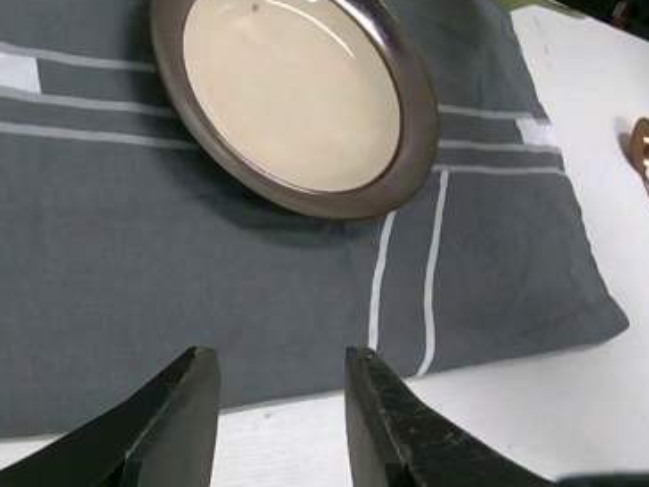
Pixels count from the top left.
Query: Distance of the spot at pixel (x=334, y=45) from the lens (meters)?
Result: 0.524 m
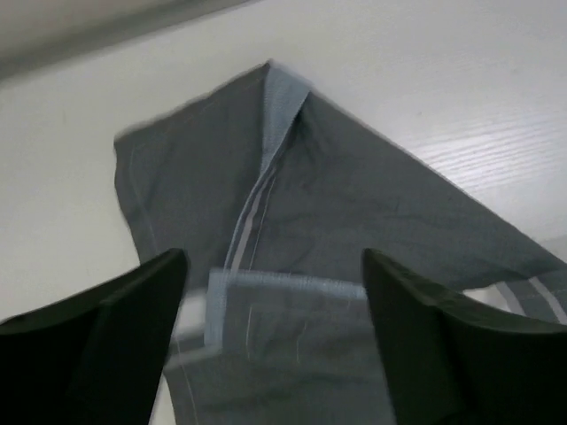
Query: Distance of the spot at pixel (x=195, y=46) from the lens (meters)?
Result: 0.362 m
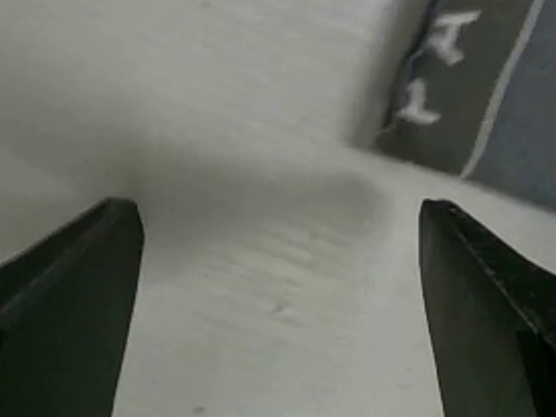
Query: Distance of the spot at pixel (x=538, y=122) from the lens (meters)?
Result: 0.158 m
